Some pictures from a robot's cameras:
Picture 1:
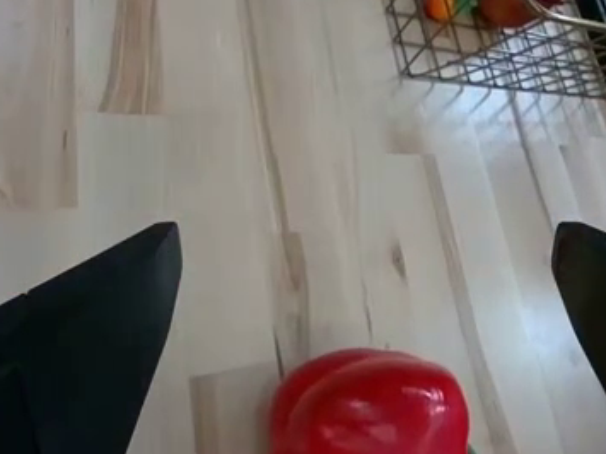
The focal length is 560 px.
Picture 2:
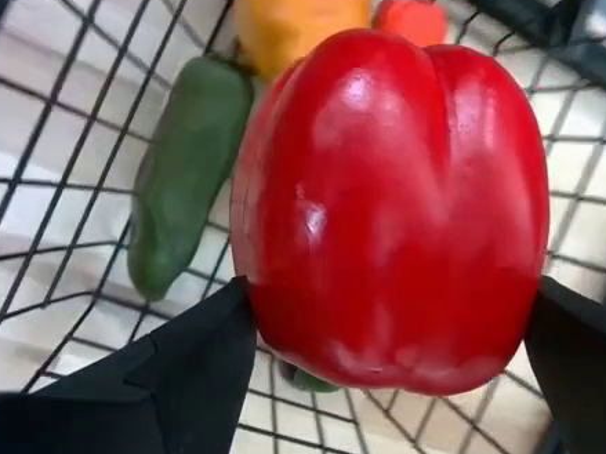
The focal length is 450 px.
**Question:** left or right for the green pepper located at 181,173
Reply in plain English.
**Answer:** Left for the green pepper located at 181,173.

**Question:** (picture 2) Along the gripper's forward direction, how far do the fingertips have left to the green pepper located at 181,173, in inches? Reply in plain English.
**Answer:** 4.4 inches along the approach axis.

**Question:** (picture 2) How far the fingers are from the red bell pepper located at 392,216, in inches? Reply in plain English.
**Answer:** Around 1.3 inches to the red bell pepper located at 392,216.

